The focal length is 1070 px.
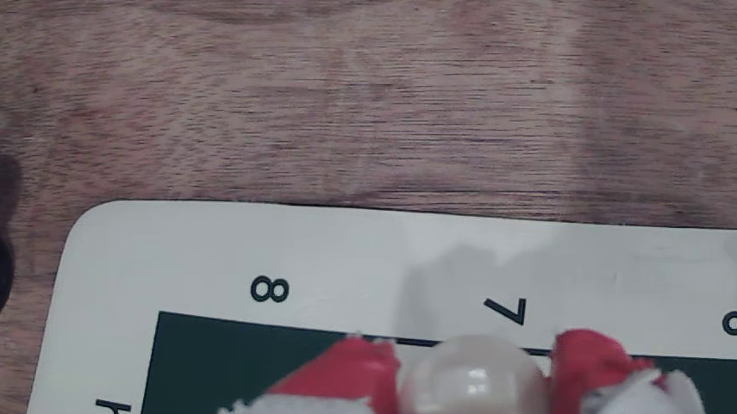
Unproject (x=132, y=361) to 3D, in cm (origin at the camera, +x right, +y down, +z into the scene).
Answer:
(-3.9, 2.6, 17.0)

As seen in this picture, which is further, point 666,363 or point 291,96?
point 291,96

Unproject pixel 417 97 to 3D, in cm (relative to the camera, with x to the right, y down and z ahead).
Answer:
(0.8, -1.9, 18.0)

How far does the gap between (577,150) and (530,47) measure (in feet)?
0.07

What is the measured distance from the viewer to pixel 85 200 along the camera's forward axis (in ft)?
0.60

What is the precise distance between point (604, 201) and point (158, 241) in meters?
0.07

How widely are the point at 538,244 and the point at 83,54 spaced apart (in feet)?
0.31

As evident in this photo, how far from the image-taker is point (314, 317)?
16.7 centimetres

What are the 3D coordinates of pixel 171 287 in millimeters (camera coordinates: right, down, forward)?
(-33, 14, 174)

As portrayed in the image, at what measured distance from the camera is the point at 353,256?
16.9 centimetres

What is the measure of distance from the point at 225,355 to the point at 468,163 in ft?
0.17

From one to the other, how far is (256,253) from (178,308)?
0.02 metres

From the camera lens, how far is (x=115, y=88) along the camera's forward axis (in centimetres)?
19.2

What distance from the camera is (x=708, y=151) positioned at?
0.547 ft

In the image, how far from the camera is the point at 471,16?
184mm

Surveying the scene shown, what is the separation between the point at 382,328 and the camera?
0.541 ft

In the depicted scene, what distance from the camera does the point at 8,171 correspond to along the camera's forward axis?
190 millimetres

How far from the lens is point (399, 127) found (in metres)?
0.18

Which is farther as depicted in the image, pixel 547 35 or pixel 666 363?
pixel 547 35
